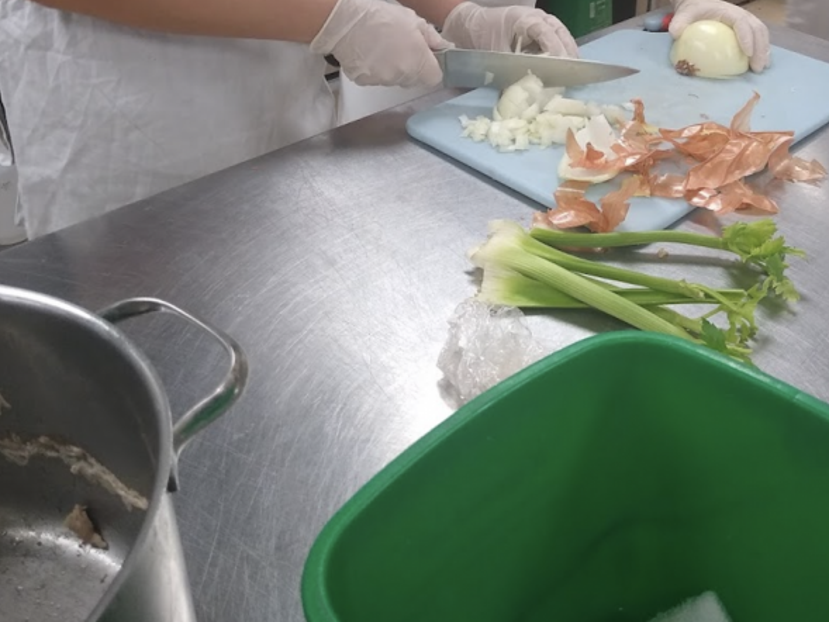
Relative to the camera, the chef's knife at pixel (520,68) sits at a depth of 139.8 cm.
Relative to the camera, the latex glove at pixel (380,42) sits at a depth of 134.7 cm.
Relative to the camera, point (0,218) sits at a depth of 216.4 cm.
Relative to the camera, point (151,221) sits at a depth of 120.1 cm.
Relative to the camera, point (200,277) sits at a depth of 114.1 cm.
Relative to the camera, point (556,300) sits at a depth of 113.1 cm.
